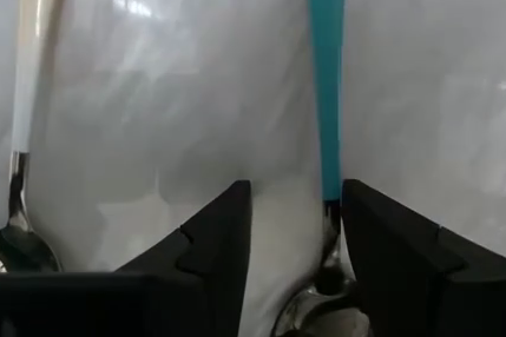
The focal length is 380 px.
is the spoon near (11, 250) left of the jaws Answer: Yep.
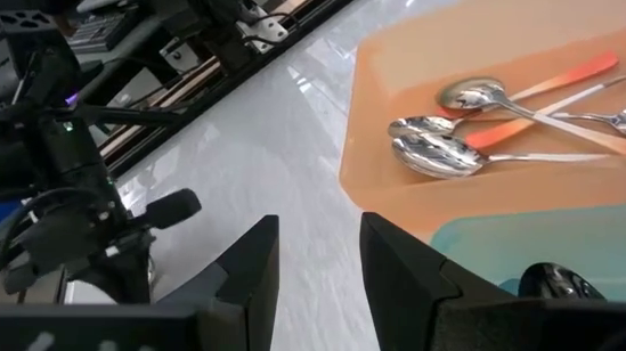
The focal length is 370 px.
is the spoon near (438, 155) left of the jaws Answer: Nope.
